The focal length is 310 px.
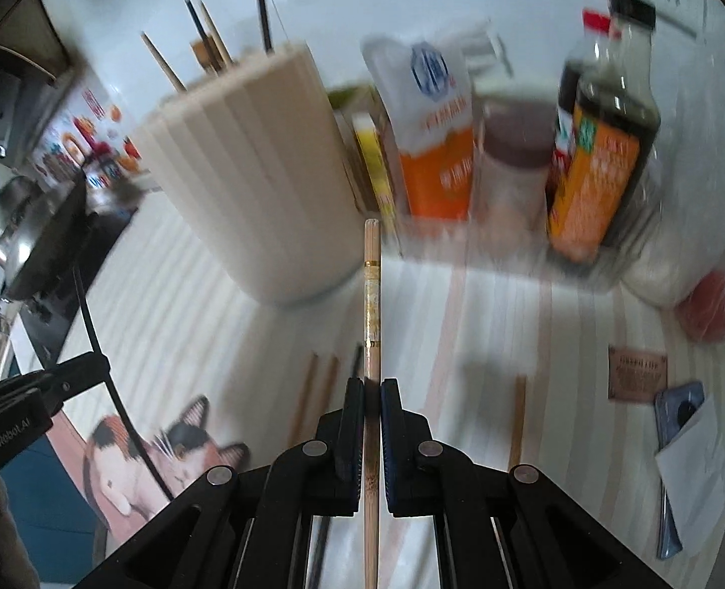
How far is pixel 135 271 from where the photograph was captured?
405 millimetres

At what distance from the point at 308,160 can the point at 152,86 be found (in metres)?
0.394

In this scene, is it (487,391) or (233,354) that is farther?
(233,354)

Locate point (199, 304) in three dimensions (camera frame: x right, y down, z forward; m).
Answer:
(-0.191, 0.010, 0.328)

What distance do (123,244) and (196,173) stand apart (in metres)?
0.460

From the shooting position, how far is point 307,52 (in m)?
0.161

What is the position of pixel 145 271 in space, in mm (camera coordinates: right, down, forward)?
(-333, -39, 394)

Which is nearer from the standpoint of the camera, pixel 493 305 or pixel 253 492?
pixel 253 492

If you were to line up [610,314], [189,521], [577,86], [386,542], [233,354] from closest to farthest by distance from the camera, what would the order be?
[189,521] < [577,86] < [386,542] < [610,314] < [233,354]

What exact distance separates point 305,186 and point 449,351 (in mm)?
166

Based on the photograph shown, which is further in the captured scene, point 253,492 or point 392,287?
point 392,287

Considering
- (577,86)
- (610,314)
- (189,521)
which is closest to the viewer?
(189,521)

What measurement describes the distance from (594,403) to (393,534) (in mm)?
187

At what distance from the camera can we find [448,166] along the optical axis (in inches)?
9.24

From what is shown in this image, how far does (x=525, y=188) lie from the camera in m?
0.201

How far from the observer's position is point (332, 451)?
83mm

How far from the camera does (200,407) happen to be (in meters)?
0.262

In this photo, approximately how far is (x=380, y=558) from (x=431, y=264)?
25.6 centimetres

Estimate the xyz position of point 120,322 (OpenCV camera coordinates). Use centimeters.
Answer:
(-35.8, 3.7, 35.6)

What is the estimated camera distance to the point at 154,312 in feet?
1.125

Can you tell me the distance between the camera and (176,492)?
0.221 m

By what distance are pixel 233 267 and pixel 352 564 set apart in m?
0.267

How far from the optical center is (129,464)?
0.801ft
